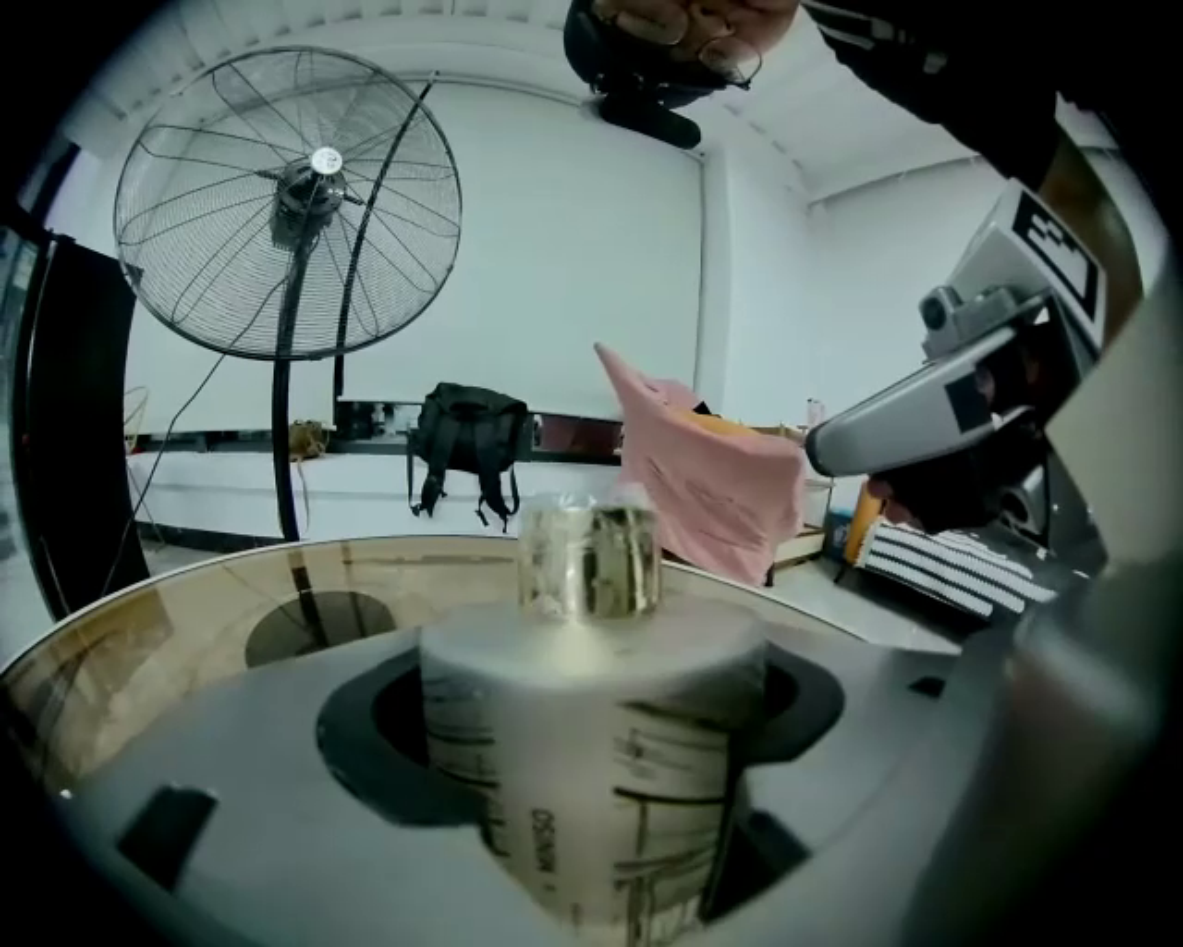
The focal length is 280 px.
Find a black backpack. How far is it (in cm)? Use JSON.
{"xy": [466, 435], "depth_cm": 92.8}
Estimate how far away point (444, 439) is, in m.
0.906
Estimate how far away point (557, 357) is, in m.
1.229
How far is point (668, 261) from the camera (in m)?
1.314
